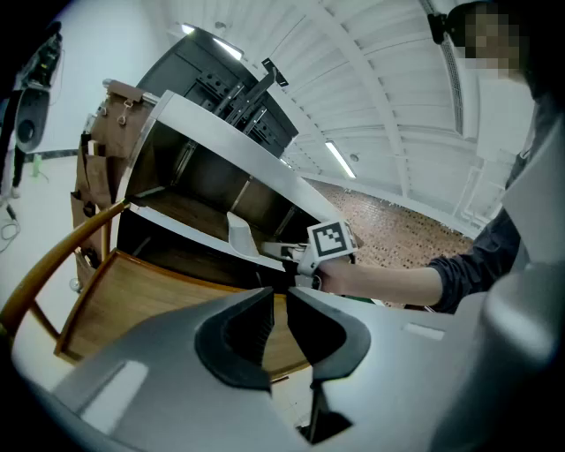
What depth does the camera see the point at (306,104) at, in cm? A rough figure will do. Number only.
264
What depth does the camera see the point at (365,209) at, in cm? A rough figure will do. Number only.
316
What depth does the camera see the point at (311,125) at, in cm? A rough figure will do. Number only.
310
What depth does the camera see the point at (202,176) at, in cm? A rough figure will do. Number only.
64
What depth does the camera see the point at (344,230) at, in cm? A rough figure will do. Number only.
21
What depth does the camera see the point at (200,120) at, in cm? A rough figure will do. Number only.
24
